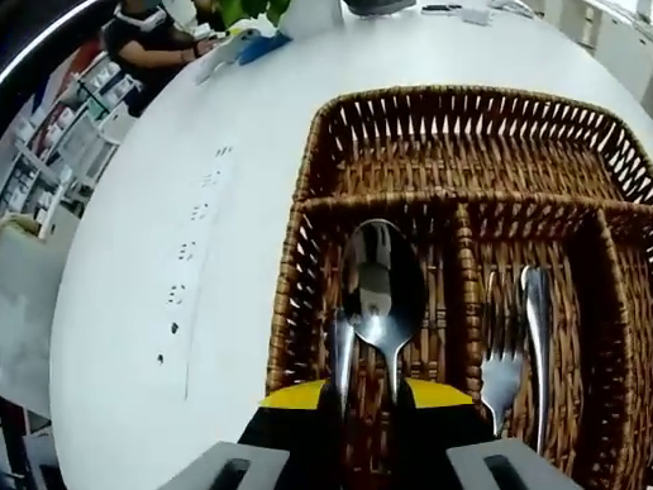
proximity winner the surface at (204, 74) vs the fork @ (501, 370):
The fork @ (501, 370).
the shiny spoon @ (384, 281)/the brown wicker basket @ (305, 224) closer to camera:
The shiny spoon.
the surface at (156, 310) z-depth:
0.212 meters.
the surface at (174, 405) z-depth:
0.162 meters.
distance camera to the surface at (424, 404):
0.079 meters.
the surface at (442, 69) depth (from camera):
0.241 meters.
the surface at (442, 69) to the shiny spoon @ (384, 281) dist:
0.277 meters.
camera range to the surface at (339, 110):
0.173 meters.
